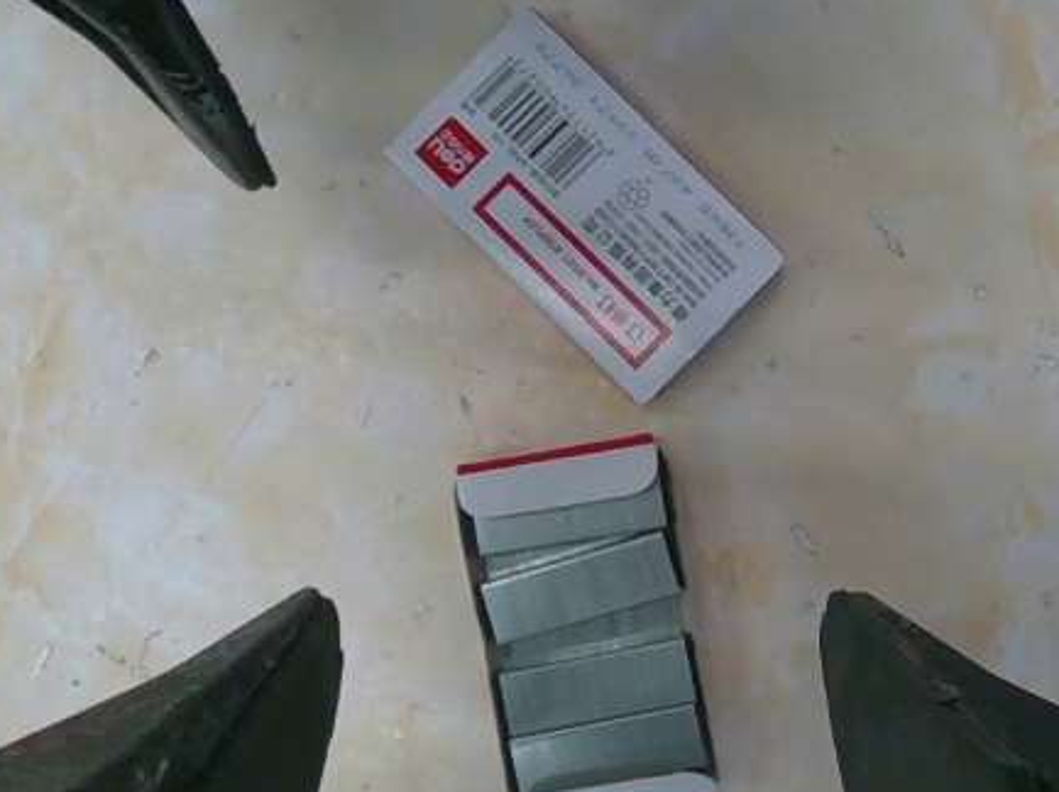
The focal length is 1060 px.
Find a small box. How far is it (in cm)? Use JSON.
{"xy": [580, 587], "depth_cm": 20.0}
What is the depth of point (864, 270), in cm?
20.7
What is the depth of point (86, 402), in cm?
21.1
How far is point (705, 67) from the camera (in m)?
0.208
